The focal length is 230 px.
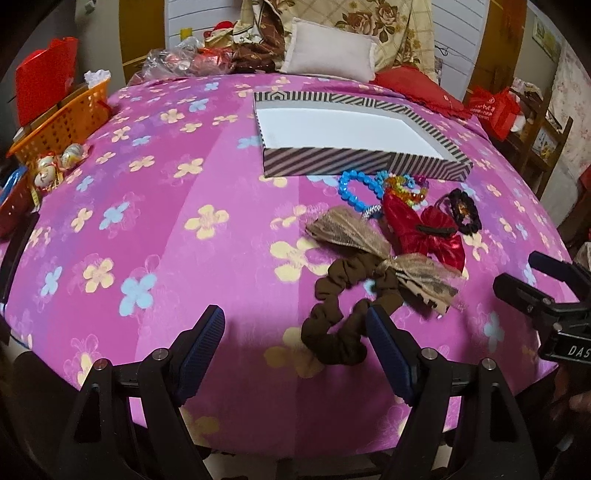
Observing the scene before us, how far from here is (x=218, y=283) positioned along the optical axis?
15.9 cm

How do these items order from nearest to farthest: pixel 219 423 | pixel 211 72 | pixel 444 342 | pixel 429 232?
pixel 219 423, pixel 444 342, pixel 429 232, pixel 211 72

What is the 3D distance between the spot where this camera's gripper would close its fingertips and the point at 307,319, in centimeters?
1.3

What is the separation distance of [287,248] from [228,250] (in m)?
0.048

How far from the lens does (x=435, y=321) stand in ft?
0.498

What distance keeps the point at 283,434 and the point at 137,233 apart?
20.4cm

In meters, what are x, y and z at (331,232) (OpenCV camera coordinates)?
(0.025, -0.011, 0.158)

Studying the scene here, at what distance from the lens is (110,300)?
0.447ft

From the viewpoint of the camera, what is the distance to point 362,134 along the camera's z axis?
1.067ft

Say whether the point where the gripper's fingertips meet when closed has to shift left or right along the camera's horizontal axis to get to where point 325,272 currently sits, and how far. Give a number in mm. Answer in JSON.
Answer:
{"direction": "right", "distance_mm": 23}

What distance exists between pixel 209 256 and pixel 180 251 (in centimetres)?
2.7

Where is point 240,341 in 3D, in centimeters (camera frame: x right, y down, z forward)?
(-3.6, 6.0, 13.6)

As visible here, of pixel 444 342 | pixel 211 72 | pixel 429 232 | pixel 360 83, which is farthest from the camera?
pixel 211 72

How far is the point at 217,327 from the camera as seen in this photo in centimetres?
10.1

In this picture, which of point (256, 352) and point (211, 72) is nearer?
point (256, 352)

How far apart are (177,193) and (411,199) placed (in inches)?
9.90

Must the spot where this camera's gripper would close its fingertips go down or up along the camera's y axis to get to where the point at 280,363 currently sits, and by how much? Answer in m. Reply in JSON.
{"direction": "down", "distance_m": 0.038}

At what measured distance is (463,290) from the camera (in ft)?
0.558

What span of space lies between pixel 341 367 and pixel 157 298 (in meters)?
0.140

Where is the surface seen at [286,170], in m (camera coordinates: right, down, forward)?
(-0.010, -0.082, 0.229)

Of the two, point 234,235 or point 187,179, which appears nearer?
point 234,235

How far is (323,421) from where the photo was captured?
0.108 metres

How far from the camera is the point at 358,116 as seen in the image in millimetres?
378

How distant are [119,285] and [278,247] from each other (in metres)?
0.141

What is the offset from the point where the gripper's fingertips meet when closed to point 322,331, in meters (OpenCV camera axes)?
(0.016, 0.016, 0.000)

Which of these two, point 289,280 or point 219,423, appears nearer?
point 219,423

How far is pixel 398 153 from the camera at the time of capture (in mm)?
228
